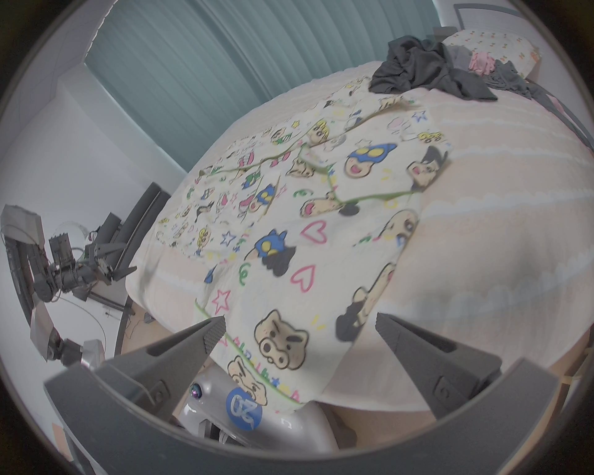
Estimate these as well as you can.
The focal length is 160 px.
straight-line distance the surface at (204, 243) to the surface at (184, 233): 116 mm
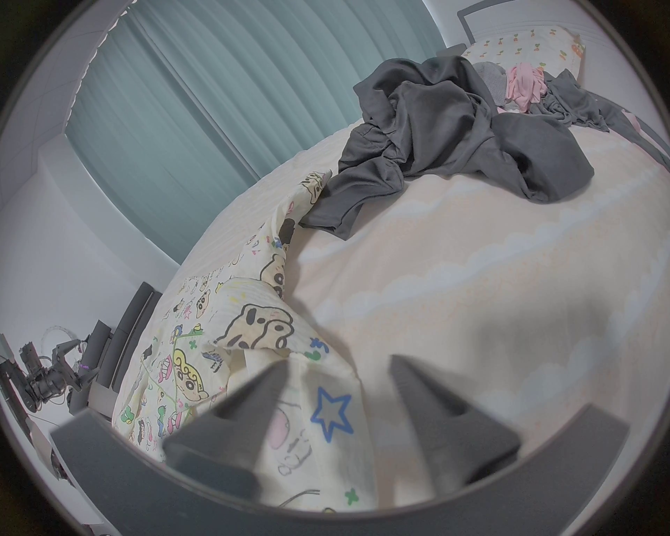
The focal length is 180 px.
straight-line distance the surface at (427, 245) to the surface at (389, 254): 29 mm
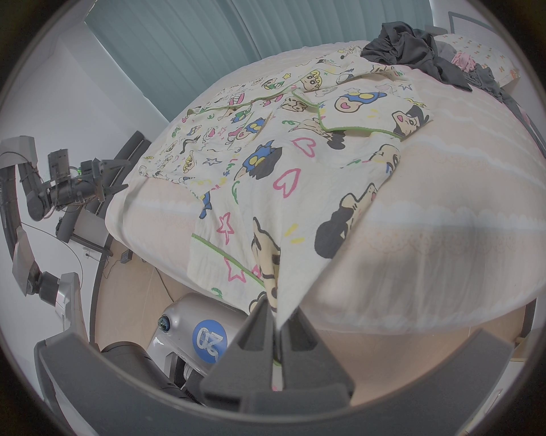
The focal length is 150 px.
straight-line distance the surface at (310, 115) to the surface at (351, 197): 141 mm
